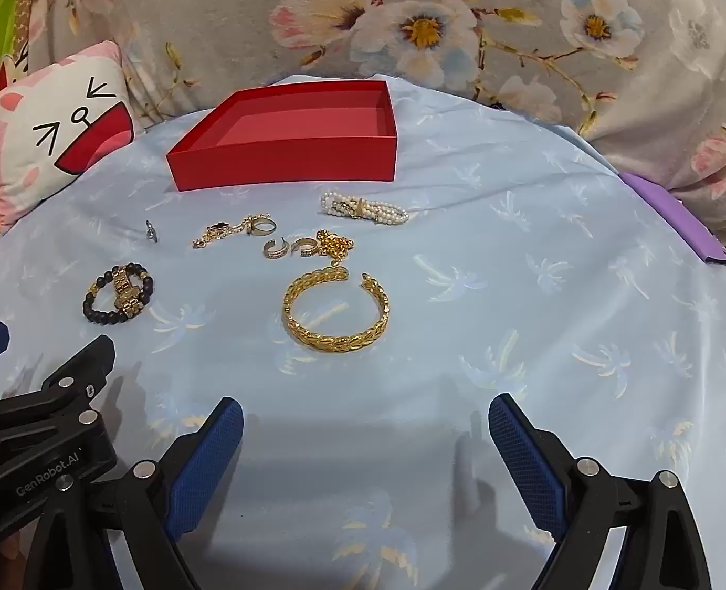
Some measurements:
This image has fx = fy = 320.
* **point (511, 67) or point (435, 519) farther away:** point (511, 67)
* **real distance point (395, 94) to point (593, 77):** 0.369 m
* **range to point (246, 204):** 0.277 m
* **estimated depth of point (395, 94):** 0.463 m
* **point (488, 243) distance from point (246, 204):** 0.211 m
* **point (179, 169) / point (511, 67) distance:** 0.536 m
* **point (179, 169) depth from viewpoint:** 0.290 m
